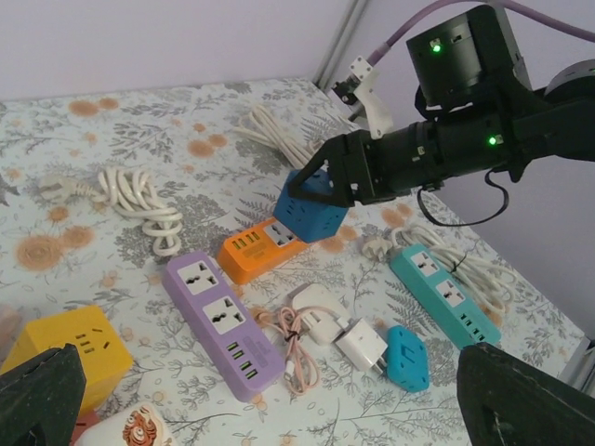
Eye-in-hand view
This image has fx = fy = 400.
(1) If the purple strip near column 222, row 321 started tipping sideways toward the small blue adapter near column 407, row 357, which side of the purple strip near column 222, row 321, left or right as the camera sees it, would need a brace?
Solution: right
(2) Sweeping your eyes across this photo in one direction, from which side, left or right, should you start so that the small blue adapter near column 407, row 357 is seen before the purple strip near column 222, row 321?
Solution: right
